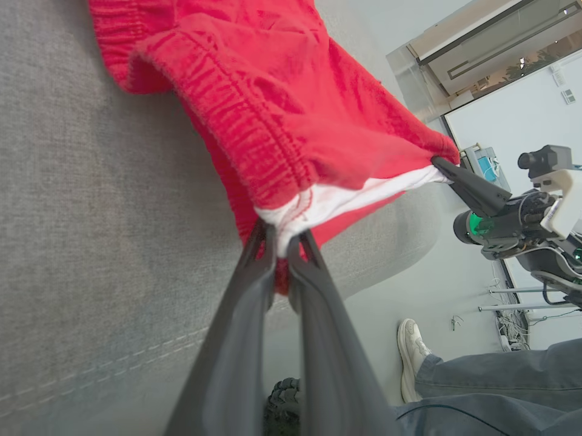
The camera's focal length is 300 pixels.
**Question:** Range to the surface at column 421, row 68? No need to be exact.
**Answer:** 354 cm, roughly.

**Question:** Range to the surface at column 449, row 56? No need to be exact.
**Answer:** 344 cm, roughly.

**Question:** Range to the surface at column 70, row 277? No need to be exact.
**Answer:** 9 cm, roughly.

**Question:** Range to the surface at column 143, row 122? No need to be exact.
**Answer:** 12 cm, roughly.

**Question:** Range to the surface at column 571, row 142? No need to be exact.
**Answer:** 264 cm, roughly.

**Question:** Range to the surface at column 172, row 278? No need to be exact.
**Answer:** 12 cm, roughly.

